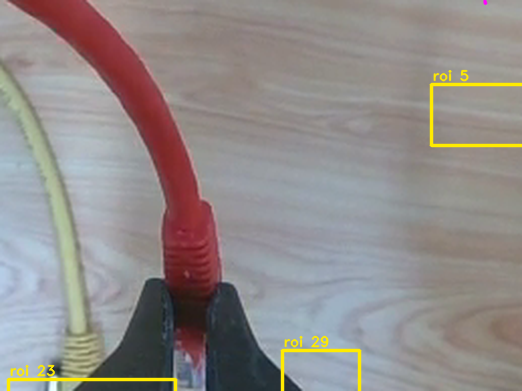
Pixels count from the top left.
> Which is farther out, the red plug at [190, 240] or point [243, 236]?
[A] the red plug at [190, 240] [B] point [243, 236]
B
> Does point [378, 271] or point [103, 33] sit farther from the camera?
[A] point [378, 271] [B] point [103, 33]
A
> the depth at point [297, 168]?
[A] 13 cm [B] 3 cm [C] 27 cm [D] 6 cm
C
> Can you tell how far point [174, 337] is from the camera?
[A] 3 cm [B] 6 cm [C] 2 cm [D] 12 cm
D
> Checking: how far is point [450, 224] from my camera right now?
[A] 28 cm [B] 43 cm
A
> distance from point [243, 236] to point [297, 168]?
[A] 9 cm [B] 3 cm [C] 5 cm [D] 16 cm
B
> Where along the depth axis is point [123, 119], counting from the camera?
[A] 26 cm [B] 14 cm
A
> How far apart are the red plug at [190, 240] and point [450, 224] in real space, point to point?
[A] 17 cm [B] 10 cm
A
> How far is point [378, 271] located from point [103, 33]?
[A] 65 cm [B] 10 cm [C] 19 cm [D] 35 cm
C
